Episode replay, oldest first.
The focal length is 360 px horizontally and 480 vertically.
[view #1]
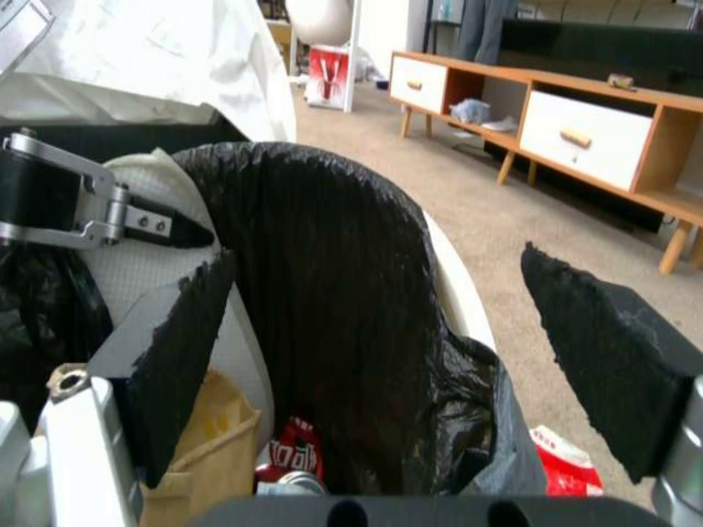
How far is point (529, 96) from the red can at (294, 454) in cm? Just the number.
153.2
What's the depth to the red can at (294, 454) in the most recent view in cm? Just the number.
32.8
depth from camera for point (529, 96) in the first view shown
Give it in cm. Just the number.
147.7
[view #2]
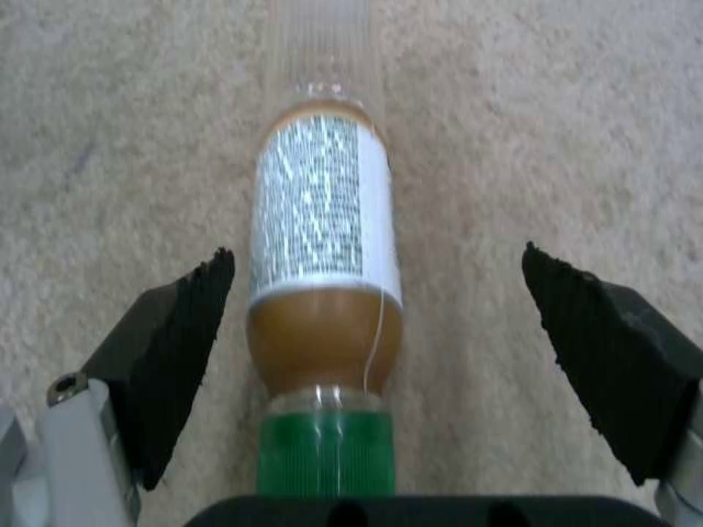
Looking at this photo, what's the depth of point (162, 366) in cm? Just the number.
8.1
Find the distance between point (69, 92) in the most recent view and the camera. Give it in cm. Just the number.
18.0
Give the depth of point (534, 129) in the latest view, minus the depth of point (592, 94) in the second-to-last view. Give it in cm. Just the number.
-111.9
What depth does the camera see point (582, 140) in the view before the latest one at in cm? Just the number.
130.7
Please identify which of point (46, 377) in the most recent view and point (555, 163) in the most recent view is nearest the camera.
point (46, 377) in the most recent view
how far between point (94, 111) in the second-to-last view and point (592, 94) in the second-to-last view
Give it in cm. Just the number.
148.7
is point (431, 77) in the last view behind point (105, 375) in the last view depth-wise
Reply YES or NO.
YES
